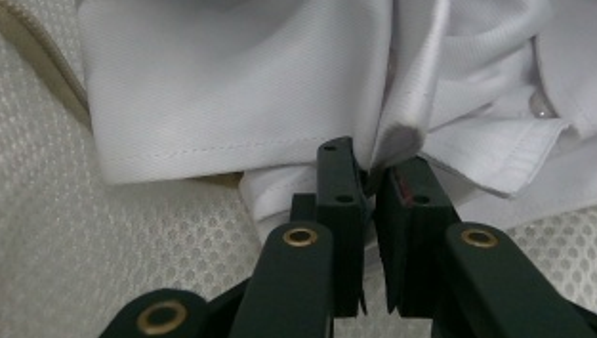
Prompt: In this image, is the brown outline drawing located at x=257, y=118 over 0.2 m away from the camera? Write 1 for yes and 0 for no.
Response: I can't see the brown outline drawing here.

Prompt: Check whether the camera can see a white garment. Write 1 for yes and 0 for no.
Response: 1

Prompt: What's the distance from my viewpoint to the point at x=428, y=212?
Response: 0.073 m

